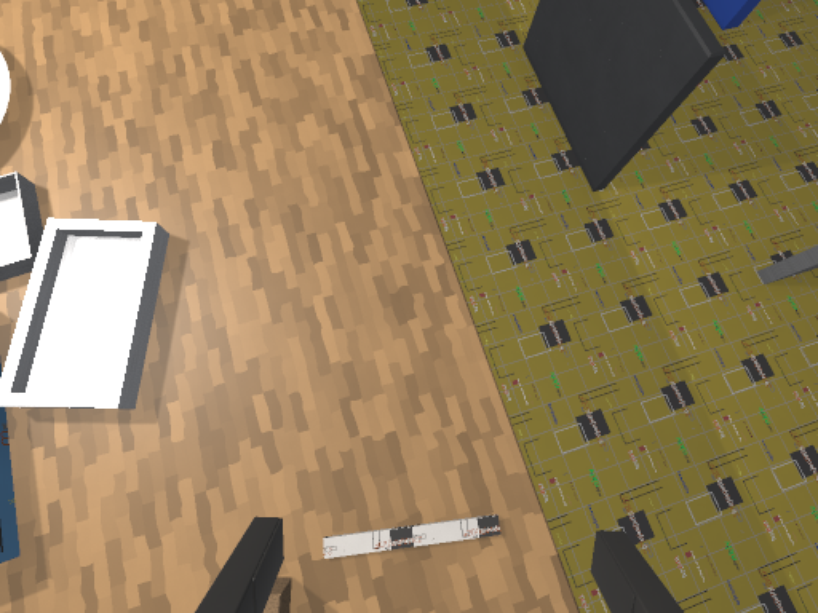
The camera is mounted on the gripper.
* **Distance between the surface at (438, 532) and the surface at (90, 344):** 0.290 m
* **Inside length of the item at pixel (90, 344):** 0.125 m
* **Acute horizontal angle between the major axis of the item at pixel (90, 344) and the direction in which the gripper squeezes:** 89 degrees
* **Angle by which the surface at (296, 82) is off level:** 0 degrees
